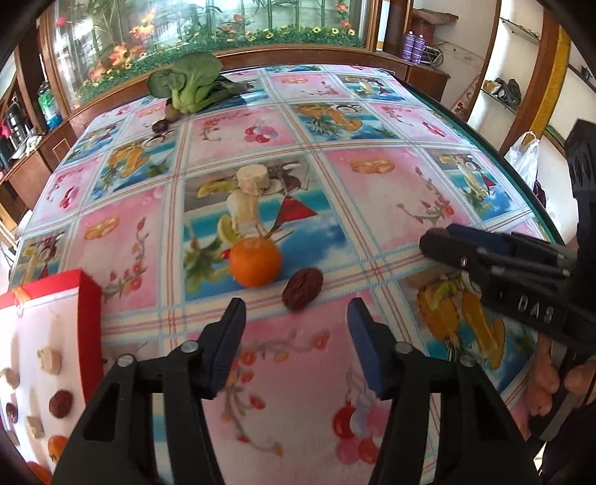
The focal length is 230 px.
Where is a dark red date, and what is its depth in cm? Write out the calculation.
Position in the image: (302, 288)
Opposite edges: (284, 306), (320, 270)
Size in pixels = √((320 - 284)² + (306 - 270)²) = 51 px
Real size ≈ 3.0 cm
Distance = focal length · real size / size in pixels = 230 · 3.0 / 51 = 13.5 cm
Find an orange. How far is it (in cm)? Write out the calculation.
Position in the image: (254, 262)
Opposite edges: (228, 264), (282, 259)
Size in pixels = √((282 - 228)² + (264 - 259)²) = 54 px
Real size ≈ 3.1 cm
Distance = focal length · real size / size in pixels = 230 · 3.1 / 54 = 13.2 cm
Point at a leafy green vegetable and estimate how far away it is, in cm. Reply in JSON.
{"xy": [187, 80], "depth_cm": 24.3}
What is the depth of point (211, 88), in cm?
27.2
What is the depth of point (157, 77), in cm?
22.7
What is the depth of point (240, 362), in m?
0.115
